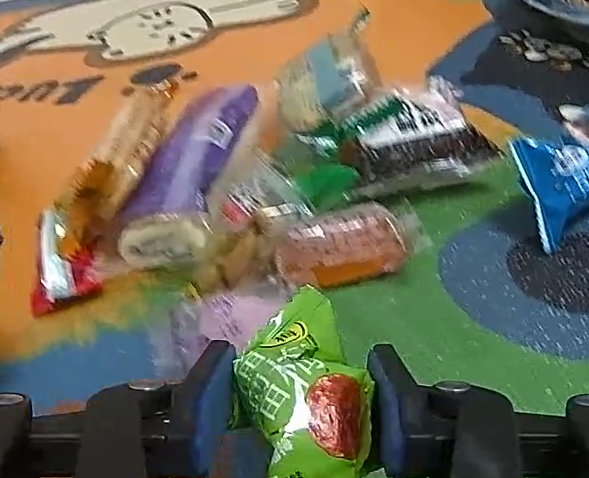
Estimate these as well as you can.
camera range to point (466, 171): 0.269 m
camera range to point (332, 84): 0.287 m
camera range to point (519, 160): 0.241 m
